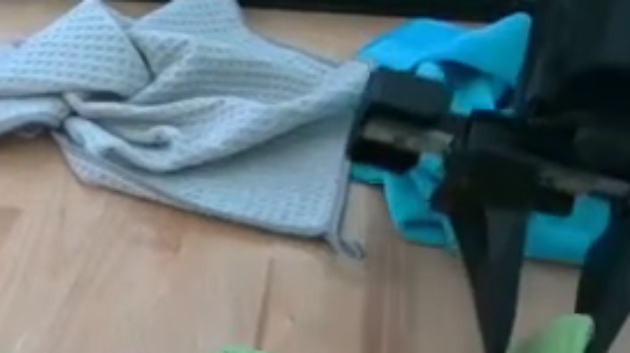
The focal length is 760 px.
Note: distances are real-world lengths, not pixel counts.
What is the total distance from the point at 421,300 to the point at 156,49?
0.23 metres

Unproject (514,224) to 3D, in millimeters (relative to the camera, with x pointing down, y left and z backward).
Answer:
(19, -75, -305)

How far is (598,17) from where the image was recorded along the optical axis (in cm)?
28.7

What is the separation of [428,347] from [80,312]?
16.2 cm

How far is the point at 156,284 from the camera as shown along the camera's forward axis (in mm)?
361

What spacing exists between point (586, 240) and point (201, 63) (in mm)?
239

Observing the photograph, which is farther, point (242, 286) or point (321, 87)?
point (321, 87)

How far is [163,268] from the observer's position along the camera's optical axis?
1.217ft

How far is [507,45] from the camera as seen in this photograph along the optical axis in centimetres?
47.3

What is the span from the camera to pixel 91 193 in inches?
16.42

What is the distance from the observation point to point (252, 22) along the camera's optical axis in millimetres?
611

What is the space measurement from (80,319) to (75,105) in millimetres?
161

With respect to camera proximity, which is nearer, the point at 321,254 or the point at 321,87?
the point at 321,254

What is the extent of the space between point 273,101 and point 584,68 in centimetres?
22.1

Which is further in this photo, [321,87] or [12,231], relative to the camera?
[321,87]

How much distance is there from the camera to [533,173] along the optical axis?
0.983ft

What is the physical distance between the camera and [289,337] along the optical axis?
34.1cm

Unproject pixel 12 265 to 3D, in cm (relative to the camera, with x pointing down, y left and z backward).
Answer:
(4.4, 15.3, -36.2)

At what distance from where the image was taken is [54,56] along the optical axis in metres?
0.46

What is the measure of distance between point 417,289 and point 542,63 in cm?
12.1

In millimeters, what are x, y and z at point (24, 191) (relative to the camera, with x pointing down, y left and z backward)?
(8, 166, -414)
